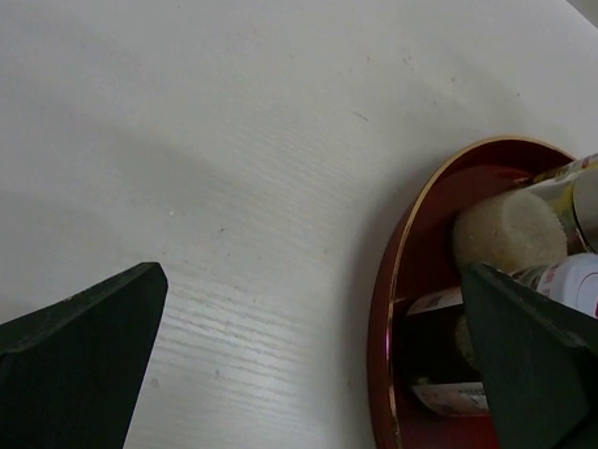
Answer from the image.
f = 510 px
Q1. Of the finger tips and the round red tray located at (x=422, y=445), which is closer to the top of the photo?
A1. the finger tips

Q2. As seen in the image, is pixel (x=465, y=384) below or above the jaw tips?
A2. below

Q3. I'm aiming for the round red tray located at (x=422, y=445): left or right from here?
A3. right

